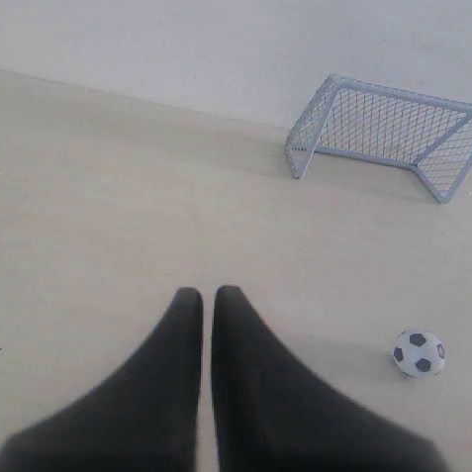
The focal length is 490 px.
The fingertips would draw level with the ball after a forward move of 187 millimetres.
The lateral offset of the ball from the gripper fingertips is 145 millimetres to the right.
Pointing the TCP at the ball means moving it in the image down.
